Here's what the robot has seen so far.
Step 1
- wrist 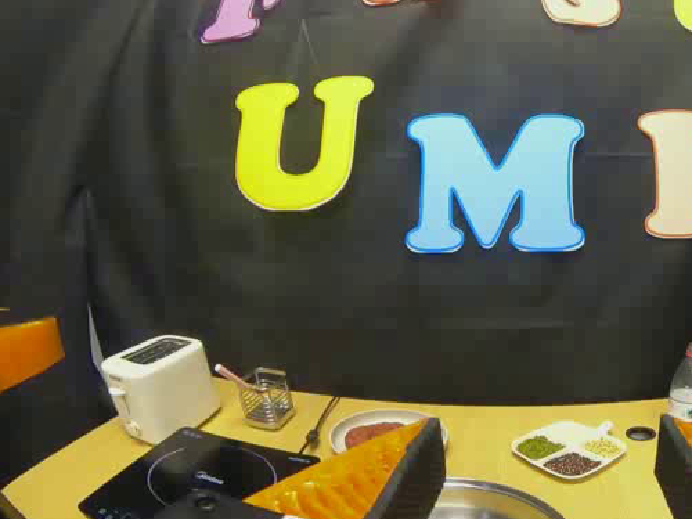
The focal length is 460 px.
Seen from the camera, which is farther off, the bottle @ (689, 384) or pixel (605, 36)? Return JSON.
{"result": "pixel (605, 36)"}

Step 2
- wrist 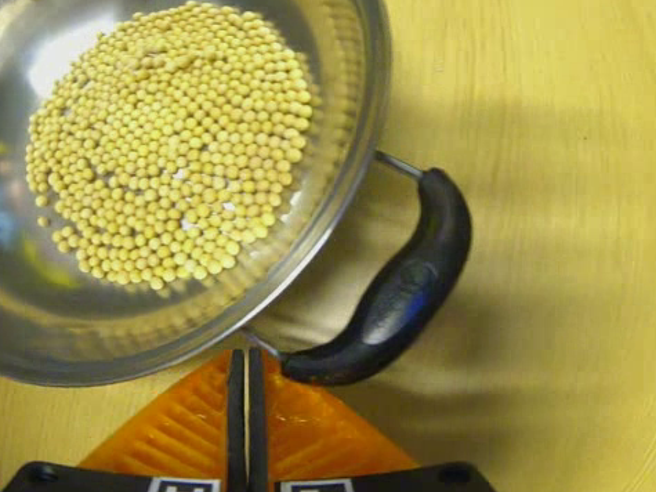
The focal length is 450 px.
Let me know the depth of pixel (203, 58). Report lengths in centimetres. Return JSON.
{"result_cm": 21}

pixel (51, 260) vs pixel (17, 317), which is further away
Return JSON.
{"result": "pixel (51, 260)"}

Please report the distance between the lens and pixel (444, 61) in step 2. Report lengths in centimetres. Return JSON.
{"result_cm": 21}

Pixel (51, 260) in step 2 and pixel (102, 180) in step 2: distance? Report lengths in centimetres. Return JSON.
{"result_cm": 6}

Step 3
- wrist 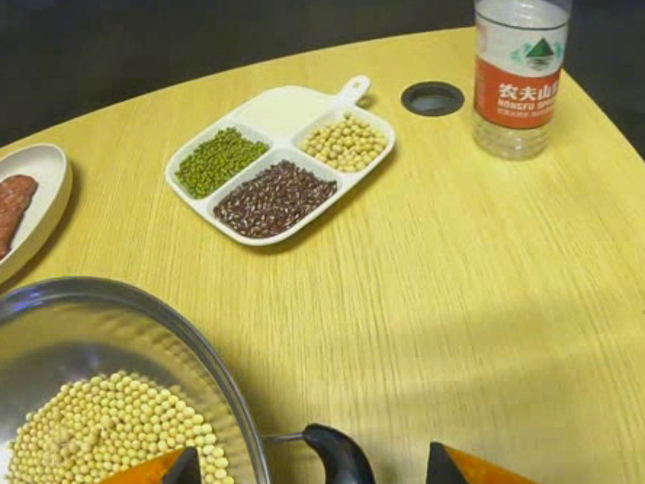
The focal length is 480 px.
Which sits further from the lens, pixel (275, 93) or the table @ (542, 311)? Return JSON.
{"result": "pixel (275, 93)"}

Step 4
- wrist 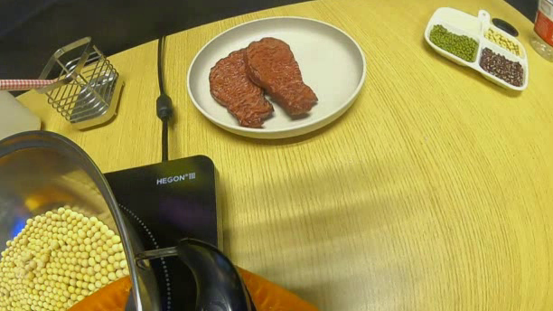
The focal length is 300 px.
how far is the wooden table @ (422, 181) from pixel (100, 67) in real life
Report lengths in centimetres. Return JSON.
{"result_cm": 41}

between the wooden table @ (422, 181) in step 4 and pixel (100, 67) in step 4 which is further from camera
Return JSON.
{"result": "pixel (100, 67) in step 4"}

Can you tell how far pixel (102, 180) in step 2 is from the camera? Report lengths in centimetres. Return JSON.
{"result_cm": 20}

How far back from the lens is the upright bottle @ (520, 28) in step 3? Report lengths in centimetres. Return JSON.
{"result_cm": 24}

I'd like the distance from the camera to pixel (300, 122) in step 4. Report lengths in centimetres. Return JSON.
{"result_cm": 29}

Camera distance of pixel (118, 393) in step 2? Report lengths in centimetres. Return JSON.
{"result_cm": 19}

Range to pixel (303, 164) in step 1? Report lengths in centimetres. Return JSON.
{"result_cm": 93}

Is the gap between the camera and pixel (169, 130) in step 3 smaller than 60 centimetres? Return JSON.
{"result": true}

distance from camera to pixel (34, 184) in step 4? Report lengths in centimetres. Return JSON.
{"result_cm": 16}

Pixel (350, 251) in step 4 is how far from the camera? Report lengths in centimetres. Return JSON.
{"result_cm": 22}

